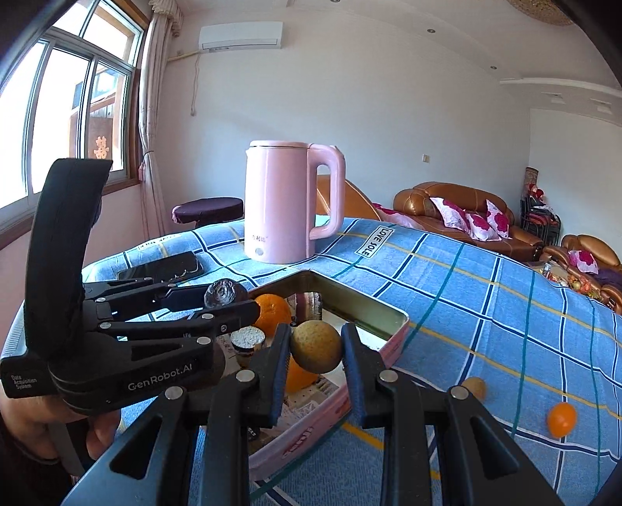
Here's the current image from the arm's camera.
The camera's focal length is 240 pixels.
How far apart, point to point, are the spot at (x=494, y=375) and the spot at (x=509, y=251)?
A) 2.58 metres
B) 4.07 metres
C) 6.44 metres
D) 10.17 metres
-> A
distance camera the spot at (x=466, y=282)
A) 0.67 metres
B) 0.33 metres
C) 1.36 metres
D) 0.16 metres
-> B
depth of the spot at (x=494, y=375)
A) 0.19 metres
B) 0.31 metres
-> A
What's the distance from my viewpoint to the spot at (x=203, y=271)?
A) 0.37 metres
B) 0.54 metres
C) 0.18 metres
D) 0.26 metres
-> A
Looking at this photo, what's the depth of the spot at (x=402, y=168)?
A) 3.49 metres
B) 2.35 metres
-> B
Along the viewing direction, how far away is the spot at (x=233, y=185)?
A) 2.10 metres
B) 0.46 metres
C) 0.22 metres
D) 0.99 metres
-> A
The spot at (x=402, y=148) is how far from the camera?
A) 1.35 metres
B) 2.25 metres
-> B
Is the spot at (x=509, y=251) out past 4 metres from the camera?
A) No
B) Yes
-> A
